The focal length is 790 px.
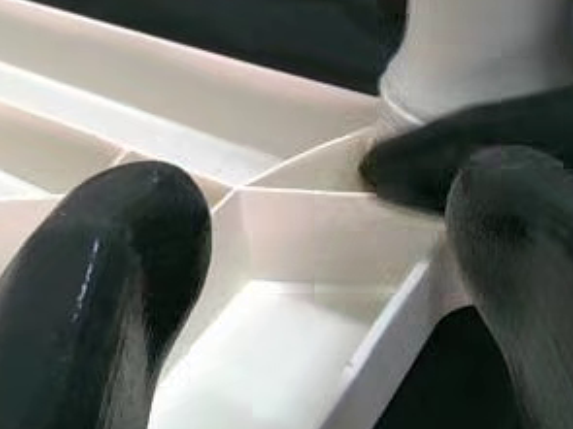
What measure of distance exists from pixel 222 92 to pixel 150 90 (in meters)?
0.031

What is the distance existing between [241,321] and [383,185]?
46 millimetres

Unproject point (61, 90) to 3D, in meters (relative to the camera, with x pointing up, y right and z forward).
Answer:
(0.043, -0.078, 0.265)

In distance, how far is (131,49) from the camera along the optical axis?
24.3cm

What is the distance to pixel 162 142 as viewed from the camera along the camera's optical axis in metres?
0.235

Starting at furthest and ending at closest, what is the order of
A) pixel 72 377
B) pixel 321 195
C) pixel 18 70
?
pixel 18 70 → pixel 321 195 → pixel 72 377

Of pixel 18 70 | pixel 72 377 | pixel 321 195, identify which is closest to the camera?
pixel 72 377

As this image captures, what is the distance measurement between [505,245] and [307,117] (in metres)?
0.128

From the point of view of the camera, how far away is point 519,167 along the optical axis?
9.0 centimetres

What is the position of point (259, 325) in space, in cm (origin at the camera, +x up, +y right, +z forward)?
(-2.5, -0.7, 18.4)

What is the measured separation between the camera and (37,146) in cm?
22.8

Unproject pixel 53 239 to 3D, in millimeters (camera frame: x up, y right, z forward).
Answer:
(-2, -22, 73)

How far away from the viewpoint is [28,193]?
0.224 meters

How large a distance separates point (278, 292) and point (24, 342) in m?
0.132

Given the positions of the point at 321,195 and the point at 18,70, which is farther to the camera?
the point at 18,70

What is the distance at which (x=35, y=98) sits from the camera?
25.9 centimetres

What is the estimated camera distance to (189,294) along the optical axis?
0.316 ft

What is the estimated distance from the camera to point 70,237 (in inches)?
2.87

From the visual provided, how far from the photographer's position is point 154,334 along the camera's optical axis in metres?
0.082

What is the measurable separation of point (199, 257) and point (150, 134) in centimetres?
14.8

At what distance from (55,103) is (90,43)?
0.076ft
